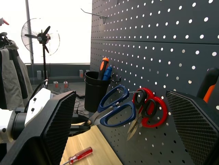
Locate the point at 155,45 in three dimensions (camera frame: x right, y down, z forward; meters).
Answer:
(0.097, -0.075, 0.271)

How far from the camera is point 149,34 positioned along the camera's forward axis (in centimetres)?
28.6

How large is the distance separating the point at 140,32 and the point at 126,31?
65 millimetres

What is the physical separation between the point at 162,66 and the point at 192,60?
59mm

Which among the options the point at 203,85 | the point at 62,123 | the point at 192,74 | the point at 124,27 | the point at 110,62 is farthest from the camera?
the point at 110,62

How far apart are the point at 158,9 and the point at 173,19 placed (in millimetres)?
46

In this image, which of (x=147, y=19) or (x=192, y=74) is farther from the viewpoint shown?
(x=147, y=19)

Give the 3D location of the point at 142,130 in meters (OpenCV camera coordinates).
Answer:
(0.085, 0.116, 0.330)

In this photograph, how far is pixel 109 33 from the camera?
1.507ft

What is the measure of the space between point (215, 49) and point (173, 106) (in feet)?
0.470

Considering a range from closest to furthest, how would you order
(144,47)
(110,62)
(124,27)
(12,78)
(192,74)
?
(192,74)
(144,47)
(124,27)
(110,62)
(12,78)

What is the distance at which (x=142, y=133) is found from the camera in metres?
0.331

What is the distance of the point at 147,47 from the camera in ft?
0.961

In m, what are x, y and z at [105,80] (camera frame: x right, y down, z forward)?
(-0.006, -0.008, 0.405)

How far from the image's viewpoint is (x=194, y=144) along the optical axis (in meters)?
0.073

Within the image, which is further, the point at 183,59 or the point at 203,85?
the point at 183,59

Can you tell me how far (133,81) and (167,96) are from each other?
0.794ft

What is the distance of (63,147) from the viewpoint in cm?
7.8

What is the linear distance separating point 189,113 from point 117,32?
1.217 ft

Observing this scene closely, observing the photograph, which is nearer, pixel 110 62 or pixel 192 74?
pixel 192 74

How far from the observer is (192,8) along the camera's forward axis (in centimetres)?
20.5

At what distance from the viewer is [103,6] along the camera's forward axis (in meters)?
0.488

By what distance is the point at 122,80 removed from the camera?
39.8 cm
